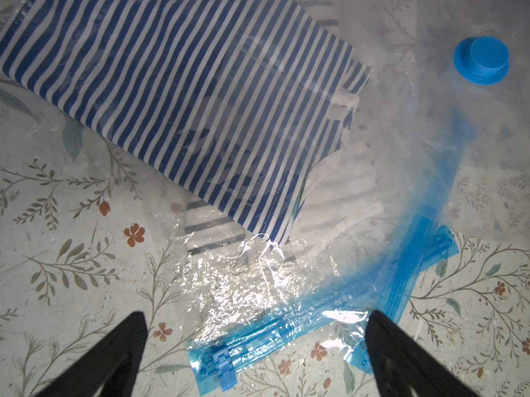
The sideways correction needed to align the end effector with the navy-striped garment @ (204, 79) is 47 mm left.
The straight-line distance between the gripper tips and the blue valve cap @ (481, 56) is 377 mm.
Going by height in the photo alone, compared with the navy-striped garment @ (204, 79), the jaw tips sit lower.
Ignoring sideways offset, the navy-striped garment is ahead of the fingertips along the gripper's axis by 171 mm.
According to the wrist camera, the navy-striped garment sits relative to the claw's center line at 82 mm up.
